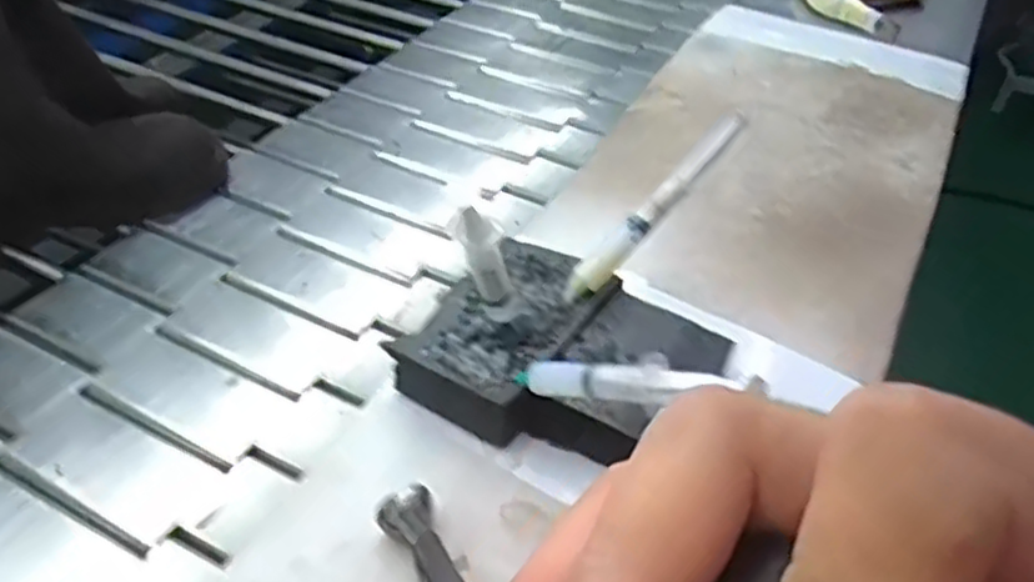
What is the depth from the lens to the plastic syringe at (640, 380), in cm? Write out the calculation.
Opposite edges: (517, 380), (765, 389)
True span parallel to the image plane: about 11.3 cm
Apparent span = sqrt((765 - 517)^2 + (389 - 380)^2) = 248 px
Focal length: about 850 px
Distance = focal length * true span / apparent span = 850 * 11.3 / 248 = 38.7 cm
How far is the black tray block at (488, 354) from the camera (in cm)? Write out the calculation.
Opposite edges: (384, 347), (730, 341)
True span parallel to the image plane: about 19.9 cm
Apparent span = sqrt((730 - 384)^2 + (347 - 341)^2) = 346 px
Distance = focal length * true span / apparent span = 850 * 19.9 / 346 = 48.9 cm
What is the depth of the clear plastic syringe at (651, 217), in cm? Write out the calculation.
Opposite edges: (744, 118), (564, 301)
True span parallel to the image plane: about 14.9 cm
Apparent span = sqrt((744 - 564)^2 + (301 - 118)^2) = 257 px
Distance = focal length * true span / apparent span = 850 * 14.9 / 257 = 49.3 cm
